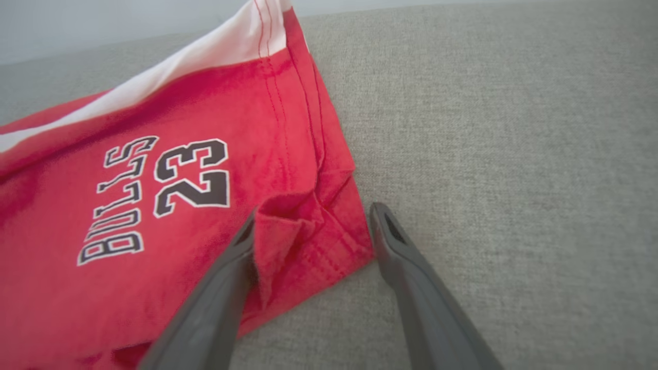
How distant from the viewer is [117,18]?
362 mm

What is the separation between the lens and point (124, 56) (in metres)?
0.233

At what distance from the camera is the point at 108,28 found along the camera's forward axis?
0.378m

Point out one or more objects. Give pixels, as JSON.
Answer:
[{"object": "shorts", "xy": [154, 205]}]

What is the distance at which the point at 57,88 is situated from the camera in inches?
8.91

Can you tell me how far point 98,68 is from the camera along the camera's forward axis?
232 mm

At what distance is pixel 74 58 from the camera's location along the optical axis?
25.5 centimetres

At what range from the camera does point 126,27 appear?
14.71 inches

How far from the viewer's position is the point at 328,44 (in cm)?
18.6
